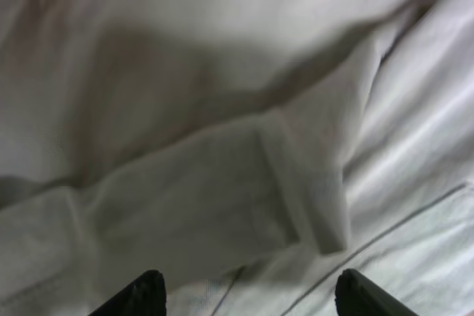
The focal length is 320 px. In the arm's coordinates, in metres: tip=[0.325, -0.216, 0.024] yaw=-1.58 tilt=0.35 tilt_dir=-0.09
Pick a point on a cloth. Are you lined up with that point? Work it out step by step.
Cloth: at (192, 139)
Spot straight below the gripper: (247, 253)
Offset right in the picture: about -0.020 m
Offset up in the picture: about 0.045 m
Picture right, in the arm's axes = (cos(yaw), sin(yaw)) = (cos(-1.58), sin(-1.58)) = (-0.009, -1.000)
Picture up, in the arm's axes = (-sin(yaw), cos(yaw)) = (1.000, -0.009)
Move = offset right * picture right + offset up * picture up = -0.020 * (-0.009, -1.000) + 0.045 * (1.000, -0.009) = (0.045, 0.020) m
Goal = tip + move = (0.325, -0.216) + (0.045, 0.020) = (0.370, -0.196) m
Distance to move = sqrt(0.045^2 + 0.020^2) = 0.049 m
Lined up (within 0.02 m)? 0.049 >= 0.02, so no
